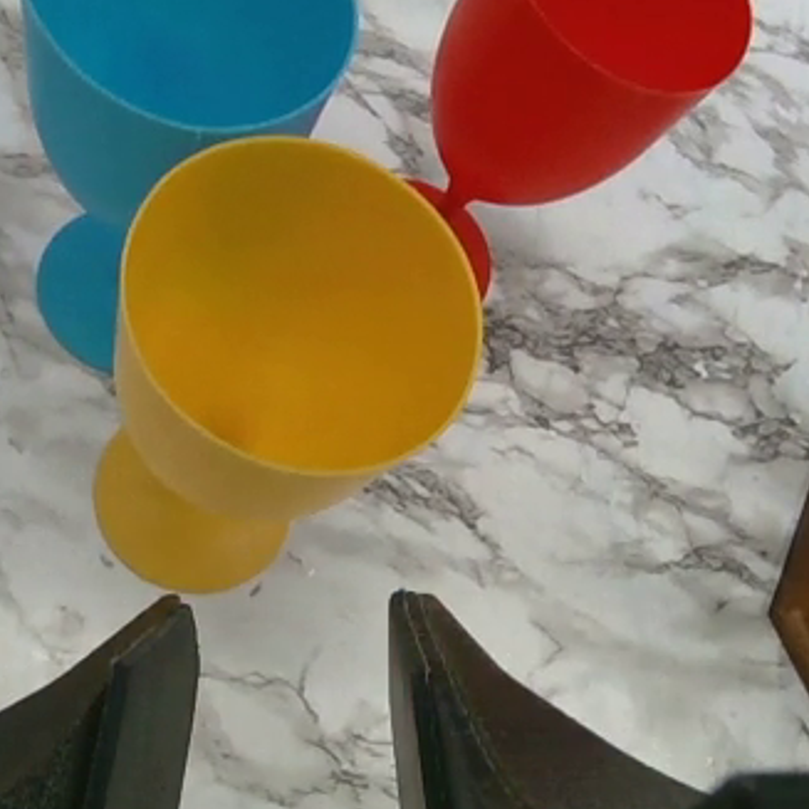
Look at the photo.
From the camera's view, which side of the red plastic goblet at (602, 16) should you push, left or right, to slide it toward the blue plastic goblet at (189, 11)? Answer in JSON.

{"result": "right"}

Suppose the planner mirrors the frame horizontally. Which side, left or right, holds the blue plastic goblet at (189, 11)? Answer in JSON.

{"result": "right"}

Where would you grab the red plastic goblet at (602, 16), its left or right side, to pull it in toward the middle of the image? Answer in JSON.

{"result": "left"}

